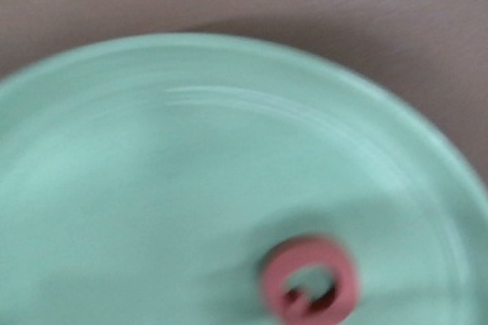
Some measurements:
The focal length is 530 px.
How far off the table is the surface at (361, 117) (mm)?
Around 17 mm.
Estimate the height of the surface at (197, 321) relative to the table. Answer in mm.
Around 0 mm.
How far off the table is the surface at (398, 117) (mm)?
Around 25 mm.
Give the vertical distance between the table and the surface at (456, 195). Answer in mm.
Around 21 mm.
